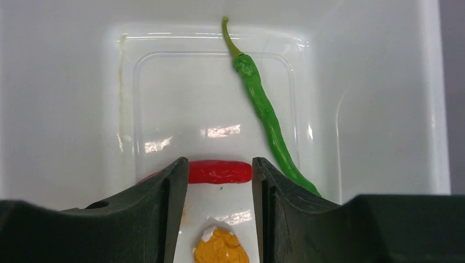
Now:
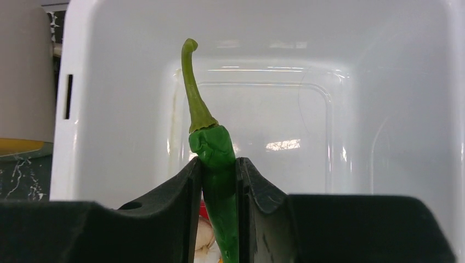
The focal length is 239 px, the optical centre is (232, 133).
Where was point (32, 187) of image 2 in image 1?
out of view
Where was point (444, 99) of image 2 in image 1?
[414, 56]
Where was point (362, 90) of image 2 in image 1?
[322, 59]
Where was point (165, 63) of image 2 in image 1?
[104, 27]
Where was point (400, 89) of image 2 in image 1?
[366, 52]
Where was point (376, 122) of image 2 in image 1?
[340, 88]
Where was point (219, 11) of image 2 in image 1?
out of view
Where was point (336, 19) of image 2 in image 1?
out of view
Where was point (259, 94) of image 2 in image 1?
[220, 65]
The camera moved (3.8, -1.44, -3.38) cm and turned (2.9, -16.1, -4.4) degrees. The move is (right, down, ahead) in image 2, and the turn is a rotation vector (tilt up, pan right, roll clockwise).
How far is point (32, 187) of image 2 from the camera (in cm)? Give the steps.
Match in image 1: out of view, so can't triangulate
Depth by eye ~ 34.8 cm
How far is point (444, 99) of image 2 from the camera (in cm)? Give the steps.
Match in image 1: (414, 56)
Lens distortion: small
With the camera's turn undone = (414, 56) rotated by (-2.9, 16.1, 4.4) degrees = (556, 68)
Disparity in x = 556 - 444 = 112 px
Pixels from centre = 556 - 232 = 324 px
Depth = (focal length * move right - pixels from centre * move ahead) / disparity = (239 * 3.8 - 324 * (-3.38)) / 112 = (908.2 - (-1095.12)) / 112 = 2003.32 / 112 = 17.9 cm
